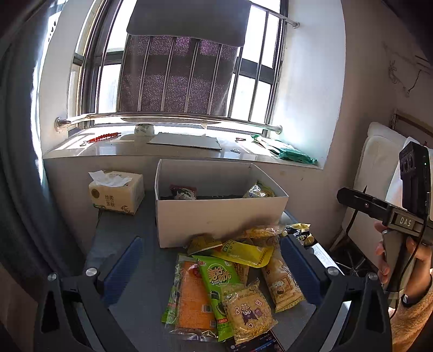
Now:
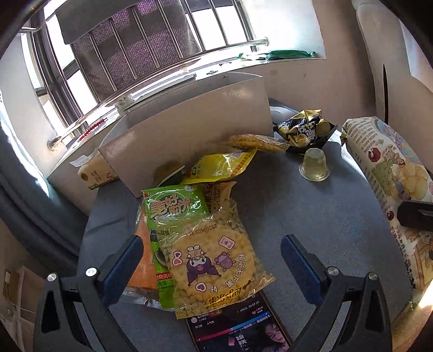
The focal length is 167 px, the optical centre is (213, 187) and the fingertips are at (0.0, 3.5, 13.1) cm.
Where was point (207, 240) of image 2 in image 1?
[249, 301]
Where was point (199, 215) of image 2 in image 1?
[238, 284]
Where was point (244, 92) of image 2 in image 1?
[273, 204]
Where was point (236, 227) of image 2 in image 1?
[261, 295]
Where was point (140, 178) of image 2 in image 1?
[177, 237]
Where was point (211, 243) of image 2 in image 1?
[251, 303]
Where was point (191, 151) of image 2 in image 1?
[224, 231]
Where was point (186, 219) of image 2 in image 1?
[230, 286]
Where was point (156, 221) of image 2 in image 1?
[213, 284]
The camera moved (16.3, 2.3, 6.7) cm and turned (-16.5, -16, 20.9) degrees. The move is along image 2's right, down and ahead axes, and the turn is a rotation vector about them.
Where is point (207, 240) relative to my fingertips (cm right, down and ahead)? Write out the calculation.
Match in image 1: (249, 301)
Lens distortion: too large to triangulate
Depth by eye ≈ 14.0 cm
Right of the camera ≈ -0.5 cm
Down from the camera ≈ 4.6 cm
Offset = (right, down, depth) - fingertips = (-0.5, 4.6, 14.0) - (0.0, 3.5, 13.1) = (-0.5, 1.1, 0.9) cm
Would the fingertips close on that exact spot? maybe
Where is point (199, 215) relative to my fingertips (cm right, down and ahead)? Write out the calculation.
Match in image 1: (238, 284)
Lens distortion: too large to triangulate
Depth by eye ≈ 17.2 cm
Right of the camera = (x - centre x) * depth / focal length = (199 - 213) * 17.2 / 167 = -1.4 cm
Down from the camera = (y - centre y) * depth / focal length = (215 - 187) * 17.2 / 167 = 2.9 cm
Offset = (right, down, depth) - fingertips = (-1.4, 2.9, 17.2) - (0.0, 3.5, 13.1) = (-1.4, -0.6, 4.1) cm
Would the fingertips close on that exact spot? no
